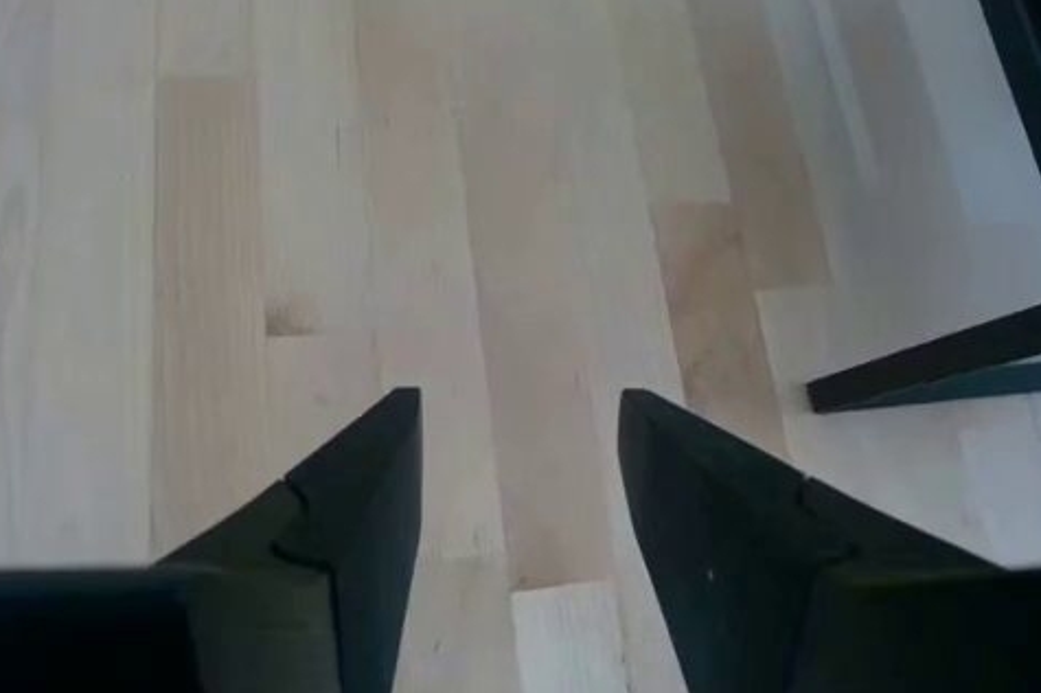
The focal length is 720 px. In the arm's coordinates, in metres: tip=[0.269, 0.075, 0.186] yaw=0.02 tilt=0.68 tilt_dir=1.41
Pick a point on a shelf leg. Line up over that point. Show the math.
Shelf leg: pixel (961, 356)
Spot straight below the gripper: (419, 490)
Error right in the image ≈ 0.188 m
Error up in the image ≈ 0.044 m
Image right, in the arm's axes = (cos(yaw), sin(yaw)) = (cos(0.02), sin(0.02)) = (1.000, 0.020)
Image up, in the arm's axes = (-sin(yaw), cos(yaw)) = (-0.020, 1.000)
Move = error right × image right + error up × image up = 0.188 × (1.000, 0.020) + 0.044 × (-0.020, 1.000) = (0.187, 0.048) m
Goal = tip + move = (0.269, 0.075) + (0.187, 0.048) = (0.456, 0.123) m
Length of the move = √(0.187² + 0.048²) = 0.193 m
Lined up before the move (within 0.02 m)? 0.193 ≥ 0.02, so no
